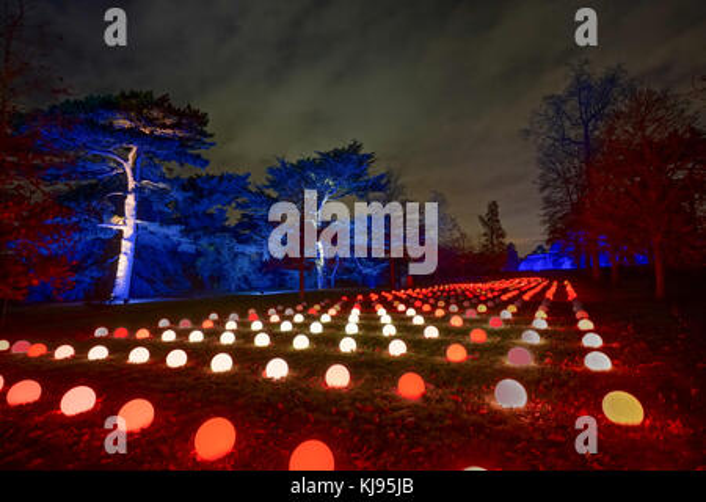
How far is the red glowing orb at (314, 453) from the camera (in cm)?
273.4
